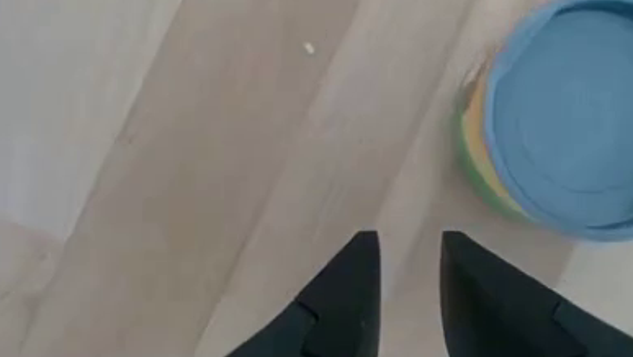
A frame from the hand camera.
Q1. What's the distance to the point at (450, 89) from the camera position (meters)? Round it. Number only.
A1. 0.16

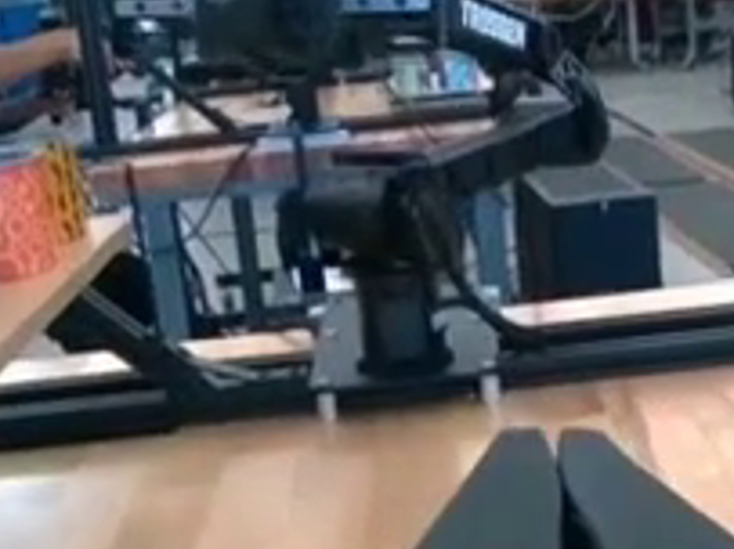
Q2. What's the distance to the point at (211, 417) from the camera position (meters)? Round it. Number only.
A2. 0.79

